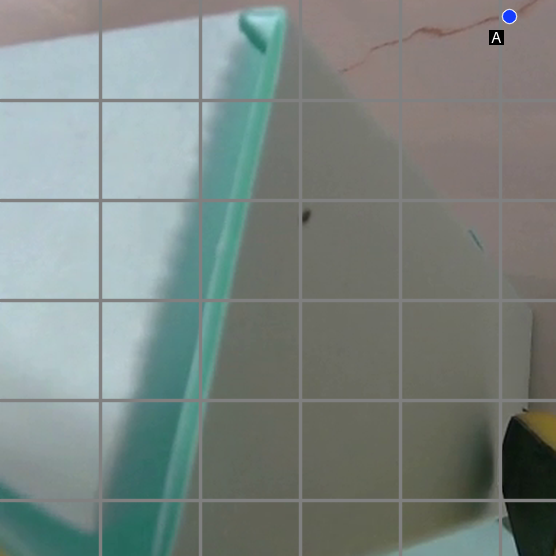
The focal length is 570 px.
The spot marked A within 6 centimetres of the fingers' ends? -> no
